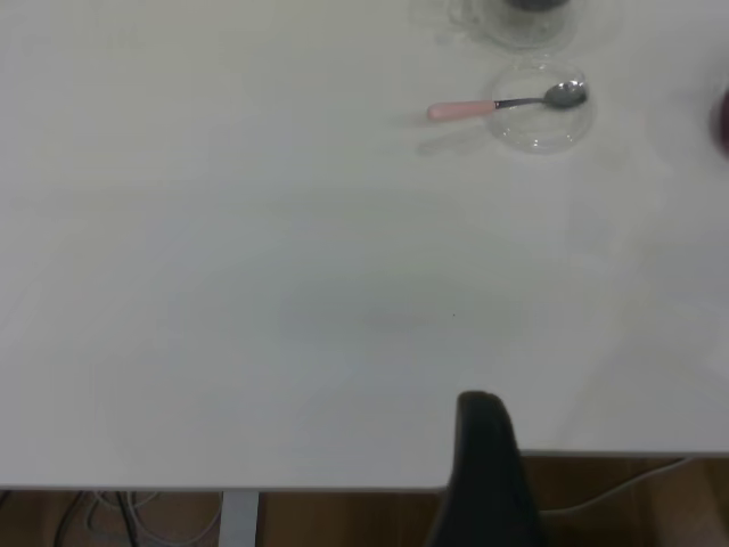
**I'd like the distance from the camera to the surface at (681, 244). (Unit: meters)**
around 0.514 meters

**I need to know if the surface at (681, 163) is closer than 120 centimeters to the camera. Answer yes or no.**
yes

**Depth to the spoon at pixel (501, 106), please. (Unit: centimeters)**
around 56.8 centimeters

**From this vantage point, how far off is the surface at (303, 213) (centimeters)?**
around 53.0 centimeters

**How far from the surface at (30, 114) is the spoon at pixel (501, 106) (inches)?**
around 15.0 inches

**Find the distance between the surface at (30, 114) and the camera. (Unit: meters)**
around 0.571 meters

